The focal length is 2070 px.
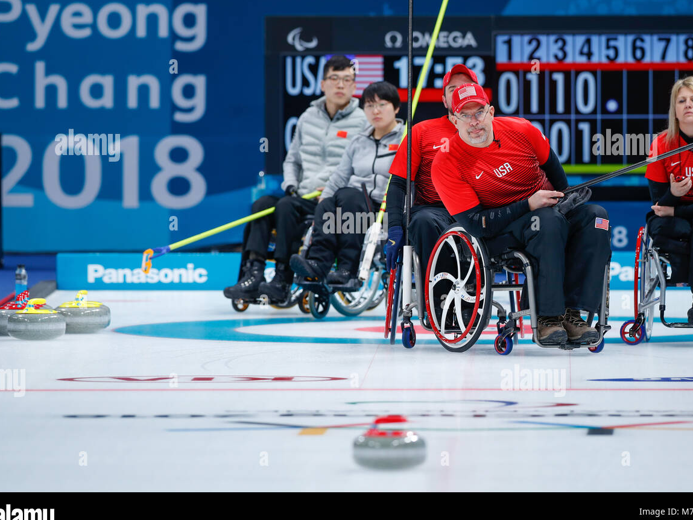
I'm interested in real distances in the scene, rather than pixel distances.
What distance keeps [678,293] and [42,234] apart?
21.3 feet

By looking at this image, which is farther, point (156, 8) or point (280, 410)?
point (156, 8)

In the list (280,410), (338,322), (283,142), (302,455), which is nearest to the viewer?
(302,455)

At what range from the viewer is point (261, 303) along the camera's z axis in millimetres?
11542

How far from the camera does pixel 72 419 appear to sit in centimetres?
543

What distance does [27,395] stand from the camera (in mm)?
6228

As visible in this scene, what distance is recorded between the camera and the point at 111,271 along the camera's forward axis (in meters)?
15.5

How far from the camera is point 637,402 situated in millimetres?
5846

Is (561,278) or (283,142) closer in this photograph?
(561,278)

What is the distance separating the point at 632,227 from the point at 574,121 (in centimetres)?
177

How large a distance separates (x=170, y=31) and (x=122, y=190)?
1.47 meters

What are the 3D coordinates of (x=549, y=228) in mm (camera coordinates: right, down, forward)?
(735, -115, 7485)

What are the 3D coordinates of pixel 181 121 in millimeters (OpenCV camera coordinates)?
(-1461, -1228, 18330)

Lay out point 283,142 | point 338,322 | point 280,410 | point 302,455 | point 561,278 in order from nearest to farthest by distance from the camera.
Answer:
point 302,455, point 280,410, point 561,278, point 338,322, point 283,142

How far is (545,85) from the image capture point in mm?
15762

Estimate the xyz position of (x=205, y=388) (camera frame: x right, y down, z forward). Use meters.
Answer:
(-0.44, 0.40, 6.52)

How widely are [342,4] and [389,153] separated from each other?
7.61 meters

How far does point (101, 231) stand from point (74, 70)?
1.45 metres

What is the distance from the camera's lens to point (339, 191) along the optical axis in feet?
35.6

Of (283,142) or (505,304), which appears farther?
(283,142)

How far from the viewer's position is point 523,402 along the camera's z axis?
5851mm

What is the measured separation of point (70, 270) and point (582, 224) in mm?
8165

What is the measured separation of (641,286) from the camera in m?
8.64
